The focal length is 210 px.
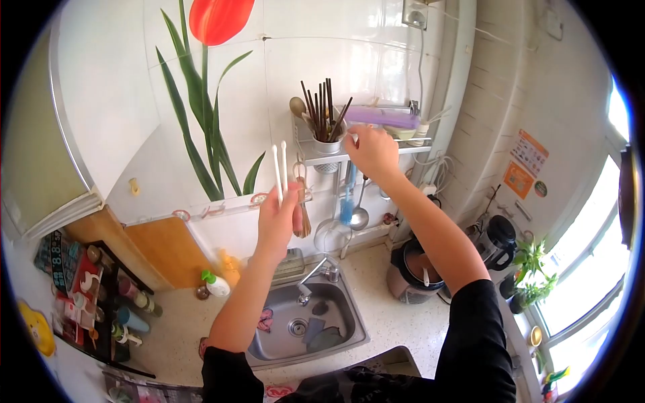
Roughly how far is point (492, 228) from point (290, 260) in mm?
898

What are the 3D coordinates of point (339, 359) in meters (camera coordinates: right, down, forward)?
(0.092, 0.650, 0.637)

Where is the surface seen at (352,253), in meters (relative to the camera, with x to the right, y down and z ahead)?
(0.183, 0.294, 1.043)

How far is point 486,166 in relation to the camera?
0.593m

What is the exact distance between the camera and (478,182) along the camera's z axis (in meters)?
0.652

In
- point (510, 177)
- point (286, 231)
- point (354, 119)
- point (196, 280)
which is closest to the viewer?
point (286, 231)

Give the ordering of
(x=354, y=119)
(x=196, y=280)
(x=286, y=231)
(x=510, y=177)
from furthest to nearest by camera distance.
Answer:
(x=196, y=280)
(x=510, y=177)
(x=354, y=119)
(x=286, y=231)

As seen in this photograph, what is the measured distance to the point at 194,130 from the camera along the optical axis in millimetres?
453

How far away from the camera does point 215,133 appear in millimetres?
485

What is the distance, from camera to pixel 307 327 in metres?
0.927

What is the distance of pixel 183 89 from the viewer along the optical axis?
0.375 meters

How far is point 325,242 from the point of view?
0.872 meters

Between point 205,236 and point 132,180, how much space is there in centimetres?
35.2

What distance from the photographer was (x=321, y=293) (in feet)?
3.250

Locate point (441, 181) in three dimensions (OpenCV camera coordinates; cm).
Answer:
(53.9, -6.8, 77.9)

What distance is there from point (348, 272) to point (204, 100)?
0.934 meters

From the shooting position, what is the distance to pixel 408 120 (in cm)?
51.5

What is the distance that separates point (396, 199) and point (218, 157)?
46.9 cm

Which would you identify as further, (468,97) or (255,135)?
(468,97)

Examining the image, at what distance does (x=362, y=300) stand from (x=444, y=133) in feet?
2.592

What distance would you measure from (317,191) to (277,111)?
0.324 meters
